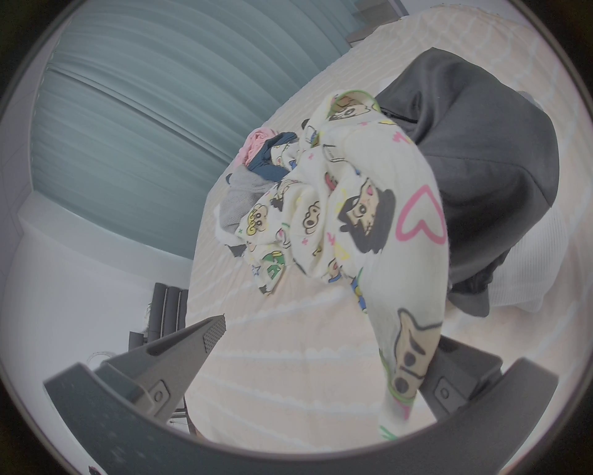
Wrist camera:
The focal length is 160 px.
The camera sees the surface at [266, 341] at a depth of 25.9 centimeters.
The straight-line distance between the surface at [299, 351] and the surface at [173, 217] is 196.9 centimeters.
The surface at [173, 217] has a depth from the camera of 153.3 centimeters.
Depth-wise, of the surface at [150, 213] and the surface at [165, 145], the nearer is the surface at [165, 145].
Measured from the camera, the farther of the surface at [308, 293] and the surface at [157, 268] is the surface at [157, 268].
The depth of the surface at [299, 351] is 21.0 centimeters.
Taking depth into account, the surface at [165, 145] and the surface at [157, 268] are 151.4 centimeters apart.
